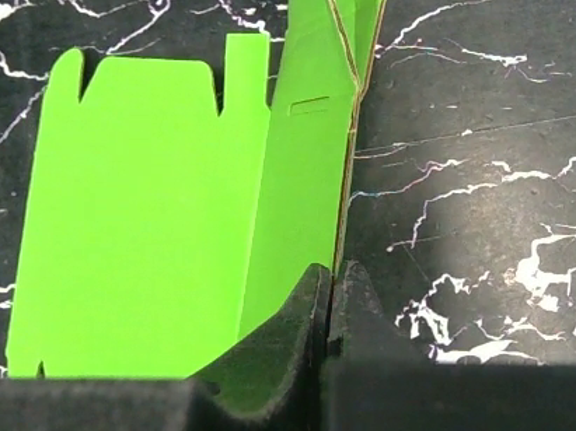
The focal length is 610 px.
Camera-to-spot at column 178, row 107 range?
A: 55.3 centimetres
B: 27.9 centimetres
C: 14.0 centimetres

B

Calculate the distance from the spot at column 178, row 107 to the spot at column 199, row 121.

1.2 centimetres

Looking at this photo, is the spot at column 374, row 274 or the spot at column 2, row 154 farther from where the picture was taken?
A: the spot at column 374, row 274
B: the spot at column 2, row 154

B

